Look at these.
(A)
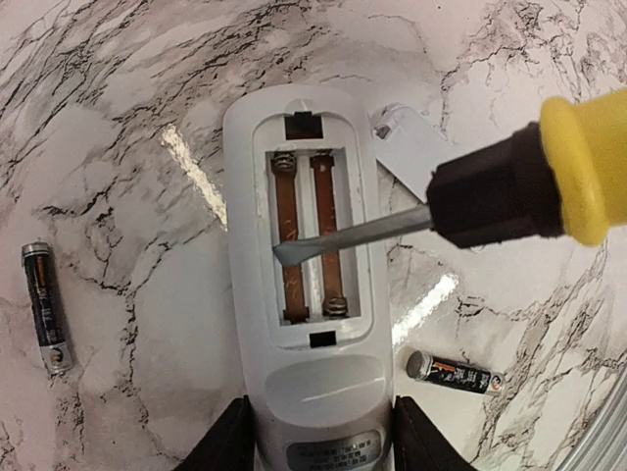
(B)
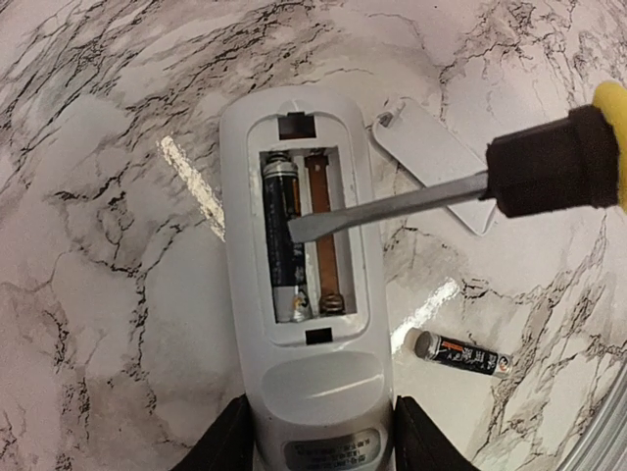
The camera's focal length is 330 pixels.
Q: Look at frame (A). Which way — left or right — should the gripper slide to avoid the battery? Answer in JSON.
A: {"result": "right"}
